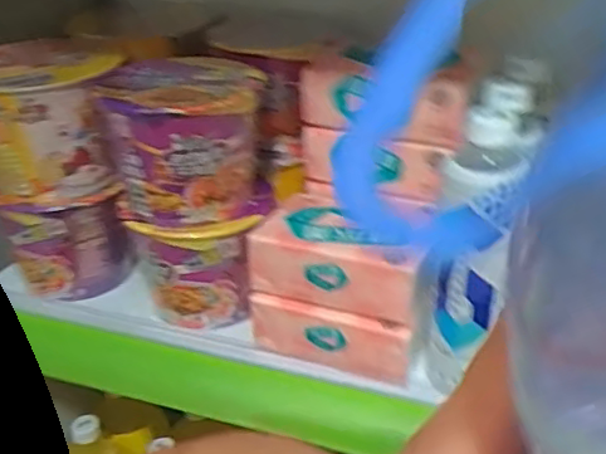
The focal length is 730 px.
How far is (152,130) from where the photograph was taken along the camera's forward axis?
0.53 meters

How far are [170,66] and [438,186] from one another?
0.810 feet

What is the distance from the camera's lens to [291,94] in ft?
2.16

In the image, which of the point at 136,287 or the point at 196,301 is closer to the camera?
the point at 196,301

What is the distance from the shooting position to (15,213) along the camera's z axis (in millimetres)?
621

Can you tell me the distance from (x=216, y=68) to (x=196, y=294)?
0.626 feet

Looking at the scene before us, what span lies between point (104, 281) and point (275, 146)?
0.672 feet

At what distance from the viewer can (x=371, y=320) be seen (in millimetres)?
549

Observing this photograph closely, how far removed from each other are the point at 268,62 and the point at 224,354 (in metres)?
0.26

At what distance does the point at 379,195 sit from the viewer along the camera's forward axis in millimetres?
626

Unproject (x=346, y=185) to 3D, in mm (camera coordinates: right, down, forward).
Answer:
(37, -36, 628)

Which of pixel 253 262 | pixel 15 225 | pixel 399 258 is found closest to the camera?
pixel 399 258

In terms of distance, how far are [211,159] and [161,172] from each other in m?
0.04

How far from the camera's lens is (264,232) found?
56.8 centimetres

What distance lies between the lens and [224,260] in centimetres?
59.4

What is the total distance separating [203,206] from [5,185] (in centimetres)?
18.5

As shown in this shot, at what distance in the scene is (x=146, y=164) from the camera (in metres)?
0.55

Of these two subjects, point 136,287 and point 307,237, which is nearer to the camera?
point 307,237

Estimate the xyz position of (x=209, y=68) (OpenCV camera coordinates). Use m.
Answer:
(-0.078, -0.133, 0.609)

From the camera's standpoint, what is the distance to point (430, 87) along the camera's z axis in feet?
1.77

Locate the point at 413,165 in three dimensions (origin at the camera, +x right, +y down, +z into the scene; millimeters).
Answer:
(89, -50, 590)

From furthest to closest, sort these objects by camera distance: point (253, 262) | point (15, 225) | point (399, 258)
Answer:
point (15, 225) → point (253, 262) → point (399, 258)

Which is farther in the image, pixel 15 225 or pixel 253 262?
pixel 15 225
